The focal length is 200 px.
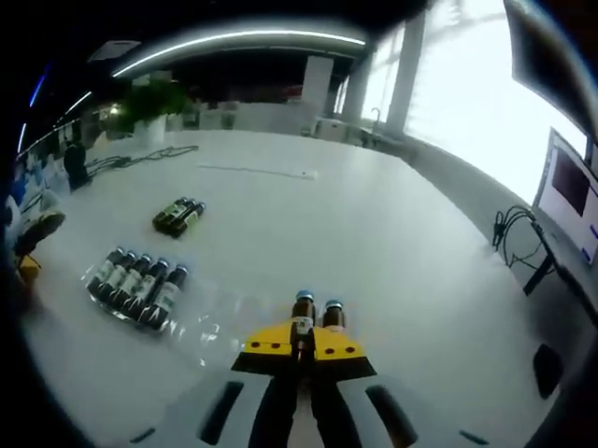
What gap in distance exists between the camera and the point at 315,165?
0.517 meters

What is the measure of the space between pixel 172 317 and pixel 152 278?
0.039 meters

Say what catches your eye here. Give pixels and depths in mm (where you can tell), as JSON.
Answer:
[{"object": "white bench", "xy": [374, 233], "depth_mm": 285}, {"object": "clear tray", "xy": [192, 329]}, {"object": "small brown bottle", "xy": [303, 317], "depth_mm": 115}]

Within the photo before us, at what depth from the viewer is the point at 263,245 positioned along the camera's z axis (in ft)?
0.742

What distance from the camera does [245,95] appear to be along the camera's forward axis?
11.156 feet

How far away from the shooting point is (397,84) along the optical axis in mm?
1711

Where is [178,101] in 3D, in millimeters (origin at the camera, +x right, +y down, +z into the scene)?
(-539, -534, 554)

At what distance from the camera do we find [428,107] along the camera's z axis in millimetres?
1218

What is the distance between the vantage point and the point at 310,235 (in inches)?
10.10

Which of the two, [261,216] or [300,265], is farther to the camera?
[261,216]

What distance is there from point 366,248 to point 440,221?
0.249 meters

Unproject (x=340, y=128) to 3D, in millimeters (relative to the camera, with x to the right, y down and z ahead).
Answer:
(431, -1408, 2459)

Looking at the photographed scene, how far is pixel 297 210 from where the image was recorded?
305mm

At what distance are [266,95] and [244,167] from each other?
4.250m

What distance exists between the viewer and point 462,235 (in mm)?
340

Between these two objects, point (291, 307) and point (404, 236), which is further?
point (404, 236)

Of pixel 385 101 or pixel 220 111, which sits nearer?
pixel 385 101

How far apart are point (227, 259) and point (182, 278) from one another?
0.188 feet
